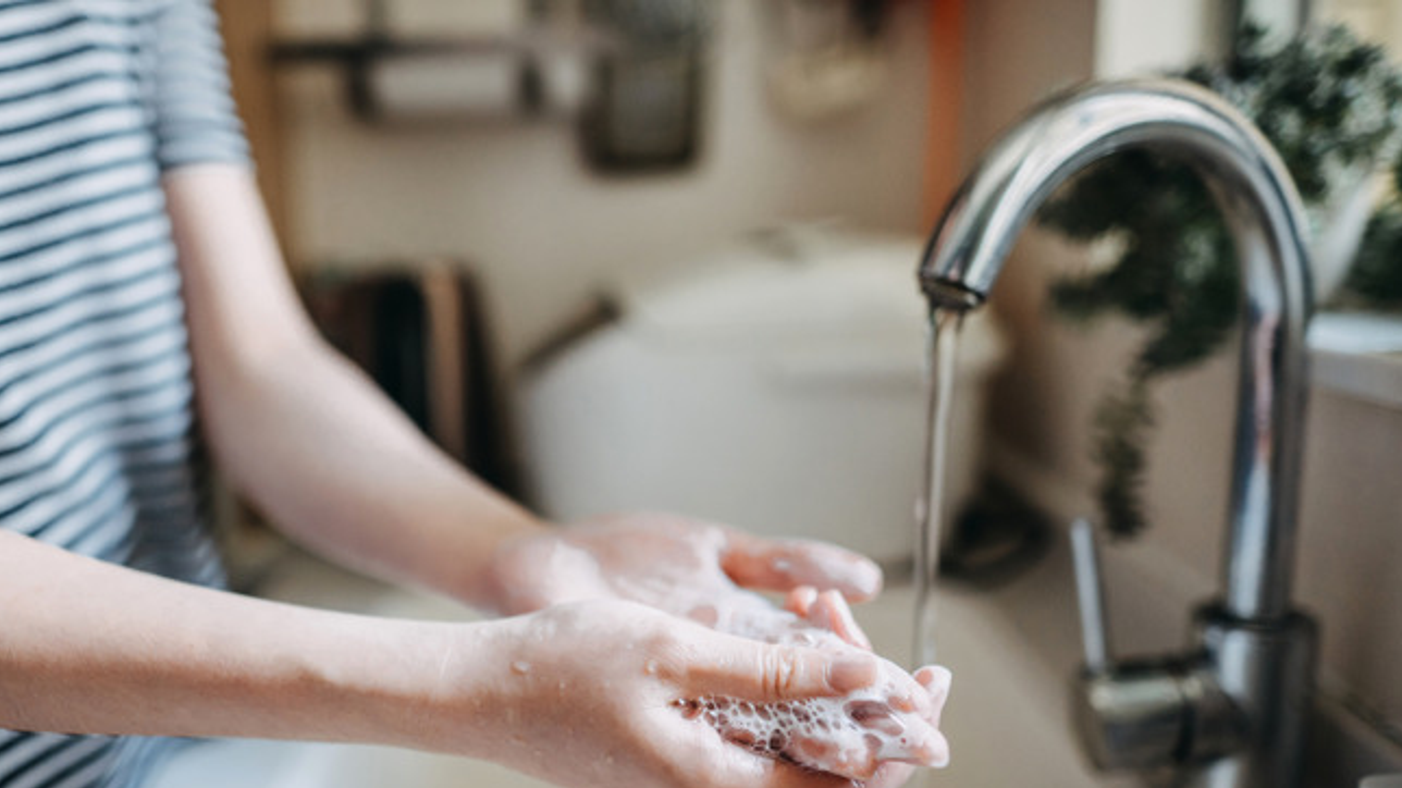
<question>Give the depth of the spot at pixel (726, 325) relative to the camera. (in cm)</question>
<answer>89.1 cm</answer>
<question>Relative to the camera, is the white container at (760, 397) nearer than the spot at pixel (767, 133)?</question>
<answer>yes</answer>
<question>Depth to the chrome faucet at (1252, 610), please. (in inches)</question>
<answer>22.2 in</answer>
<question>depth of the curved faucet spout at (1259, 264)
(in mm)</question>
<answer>531 mm</answer>
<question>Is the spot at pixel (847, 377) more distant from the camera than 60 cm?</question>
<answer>yes</answer>
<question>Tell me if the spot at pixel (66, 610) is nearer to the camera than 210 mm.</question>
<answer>no</answer>
